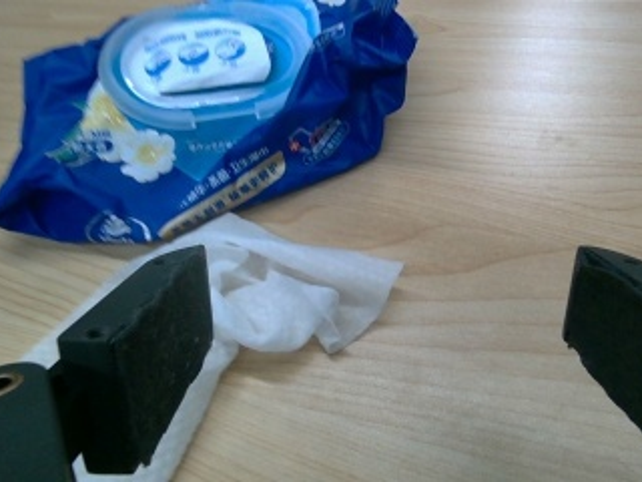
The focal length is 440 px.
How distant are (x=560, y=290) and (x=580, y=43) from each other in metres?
0.168

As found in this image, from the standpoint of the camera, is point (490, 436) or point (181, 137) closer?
point (490, 436)

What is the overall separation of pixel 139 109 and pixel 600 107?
219mm

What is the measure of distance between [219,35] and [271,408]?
0.568 feet

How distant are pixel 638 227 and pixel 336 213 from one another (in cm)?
12.3

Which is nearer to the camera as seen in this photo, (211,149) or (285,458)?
(285,458)

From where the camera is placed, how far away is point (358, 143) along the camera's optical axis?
205mm

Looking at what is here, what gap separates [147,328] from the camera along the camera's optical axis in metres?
0.073

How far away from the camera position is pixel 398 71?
0.185 meters

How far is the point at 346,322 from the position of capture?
158 mm

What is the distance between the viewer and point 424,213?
18.6 cm

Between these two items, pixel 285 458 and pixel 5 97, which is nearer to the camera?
pixel 285 458

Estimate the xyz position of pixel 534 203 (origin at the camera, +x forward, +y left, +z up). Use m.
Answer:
(0.179, -0.091, 0.016)

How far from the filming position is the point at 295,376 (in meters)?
0.154

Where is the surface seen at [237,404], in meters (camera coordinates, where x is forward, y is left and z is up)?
(0.152, 0.028, -0.056)

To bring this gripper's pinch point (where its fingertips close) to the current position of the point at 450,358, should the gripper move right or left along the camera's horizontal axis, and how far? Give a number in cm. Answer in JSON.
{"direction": "right", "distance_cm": 2.8}

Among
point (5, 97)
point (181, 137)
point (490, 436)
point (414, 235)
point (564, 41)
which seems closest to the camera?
point (490, 436)

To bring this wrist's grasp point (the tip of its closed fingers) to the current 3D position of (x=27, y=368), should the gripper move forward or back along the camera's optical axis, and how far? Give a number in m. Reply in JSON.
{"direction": "back", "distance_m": 0.046}

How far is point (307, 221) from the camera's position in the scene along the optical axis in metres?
0.195

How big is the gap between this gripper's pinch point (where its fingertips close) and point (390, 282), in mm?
43

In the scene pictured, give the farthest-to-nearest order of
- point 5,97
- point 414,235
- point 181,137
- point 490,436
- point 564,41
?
point 5,97 > point 564,41 > point 181,137 > point 414,235 > point 490,436

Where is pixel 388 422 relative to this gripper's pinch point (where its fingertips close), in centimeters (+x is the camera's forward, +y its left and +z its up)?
(2.7, -0.5, -5.2)

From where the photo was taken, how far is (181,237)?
0.197 m

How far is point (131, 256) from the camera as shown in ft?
0.662

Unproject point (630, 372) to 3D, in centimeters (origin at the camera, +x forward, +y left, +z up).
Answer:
(7.3, -5.5, -2.3)

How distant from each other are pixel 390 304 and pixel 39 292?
0.153 metres

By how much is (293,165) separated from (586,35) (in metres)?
0.192
